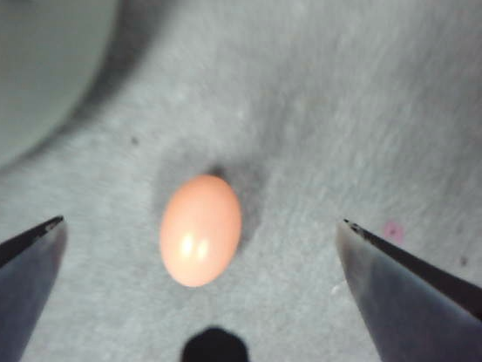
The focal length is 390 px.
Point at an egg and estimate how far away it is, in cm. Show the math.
Pixel: (201, 218)
Endpoints: (182, 283), (218, 177)
Apparent size = sqrt((218 - 182)^2 + (283 - 177)^2) = 112 px
Actual size: about 5.8 cm
Depth = focal length * actual size / apparent size = 390 * 5.8 / 112 = 20.2 cm
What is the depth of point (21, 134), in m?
0.212
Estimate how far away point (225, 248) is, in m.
0.201
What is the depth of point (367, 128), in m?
0.223
